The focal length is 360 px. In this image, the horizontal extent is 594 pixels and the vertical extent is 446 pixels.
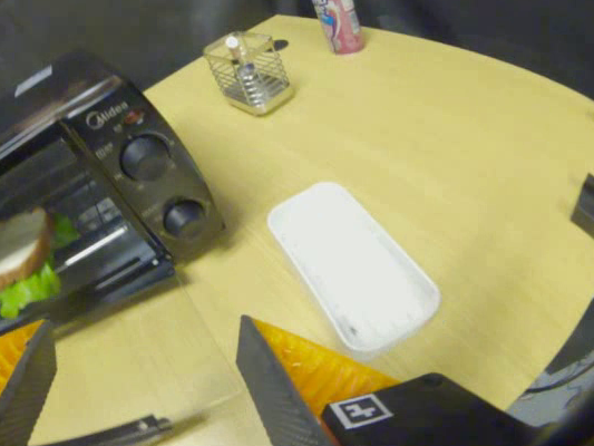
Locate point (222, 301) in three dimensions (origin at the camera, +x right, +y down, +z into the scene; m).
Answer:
(-0.058, 0.075, 0.295)

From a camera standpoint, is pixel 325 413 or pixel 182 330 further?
pixel 182 330

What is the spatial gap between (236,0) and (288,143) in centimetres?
50.7

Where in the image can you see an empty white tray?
[351, 269]

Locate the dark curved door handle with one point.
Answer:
(101, 438)

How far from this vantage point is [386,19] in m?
0.875

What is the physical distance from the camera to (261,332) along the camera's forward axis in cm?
13.5

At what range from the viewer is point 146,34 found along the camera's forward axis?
23.03 inches

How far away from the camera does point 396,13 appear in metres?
0.836

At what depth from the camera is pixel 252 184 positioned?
0.381 m

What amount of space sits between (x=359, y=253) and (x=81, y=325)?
254 millimetres

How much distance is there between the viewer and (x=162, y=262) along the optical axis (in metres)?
0.288

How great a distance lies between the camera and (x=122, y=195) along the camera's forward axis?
0.226 metres

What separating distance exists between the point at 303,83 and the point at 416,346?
421mm

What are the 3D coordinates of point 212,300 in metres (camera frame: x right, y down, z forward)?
(-0.067, 0.075, 0.297)

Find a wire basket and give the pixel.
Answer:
(251,70)

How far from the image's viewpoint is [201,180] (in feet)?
0.837

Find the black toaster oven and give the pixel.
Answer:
(139,151)

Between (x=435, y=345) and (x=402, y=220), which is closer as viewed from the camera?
(x=435, y=345)

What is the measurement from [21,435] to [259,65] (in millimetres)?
496

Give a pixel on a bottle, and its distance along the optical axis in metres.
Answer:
[332,3], 0.455 metres

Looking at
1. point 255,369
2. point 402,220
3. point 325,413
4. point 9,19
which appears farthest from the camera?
point 9,19
